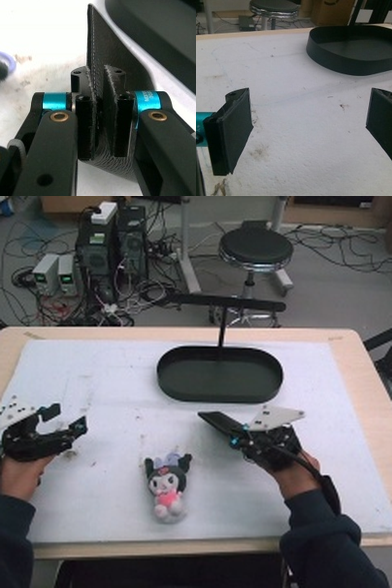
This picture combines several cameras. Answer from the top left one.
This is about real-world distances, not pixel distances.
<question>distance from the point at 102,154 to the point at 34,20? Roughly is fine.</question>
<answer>~192 mm</answer>
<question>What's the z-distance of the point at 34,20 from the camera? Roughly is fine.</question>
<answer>~240 mm</answer>
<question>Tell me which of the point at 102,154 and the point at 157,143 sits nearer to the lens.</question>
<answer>the point at 157,143</answer>
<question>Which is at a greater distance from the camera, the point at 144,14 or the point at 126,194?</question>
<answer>the point at 144,14</answer>
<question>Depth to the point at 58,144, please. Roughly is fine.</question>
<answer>~63 mm</answer>
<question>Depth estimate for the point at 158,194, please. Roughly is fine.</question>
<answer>~73 mm</answer>
